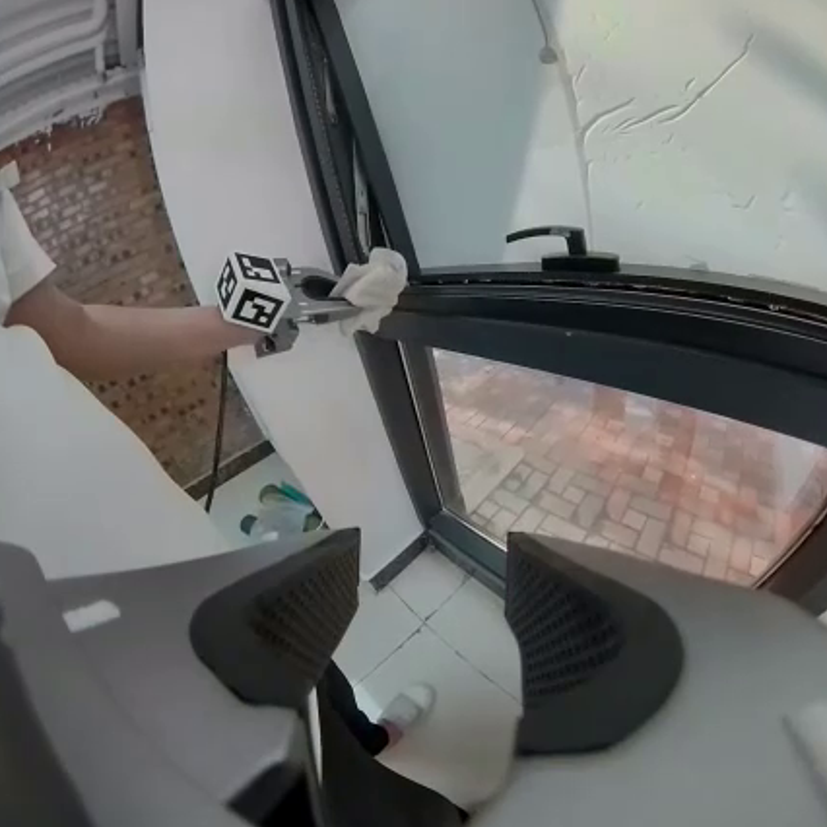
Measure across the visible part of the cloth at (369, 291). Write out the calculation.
Real span ≈ 9.0 cm
Endpoints: (343, 272), (392, 308)
Apparent span = sqrt((392 - 343)^2 + (308 - 272)^2) = 61 px
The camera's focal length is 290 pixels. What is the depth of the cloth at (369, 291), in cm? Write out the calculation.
Depth = focal length * real span / apparent span = 290 * 9.0 / 61 = 42.8 cm
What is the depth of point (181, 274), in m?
1.144
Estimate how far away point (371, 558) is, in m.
0.886
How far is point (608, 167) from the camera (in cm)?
28.3
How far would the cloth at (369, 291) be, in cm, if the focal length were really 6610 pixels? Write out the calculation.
Depth = focal length * real span / apparent span = 6610 * 9.0 / 61 = 975.2 cm
